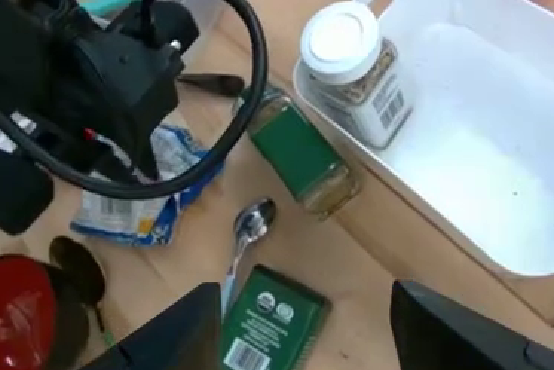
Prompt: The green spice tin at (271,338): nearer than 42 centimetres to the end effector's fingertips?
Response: Yes

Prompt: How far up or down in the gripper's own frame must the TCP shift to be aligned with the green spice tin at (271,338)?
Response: Down 12.8 centimetres

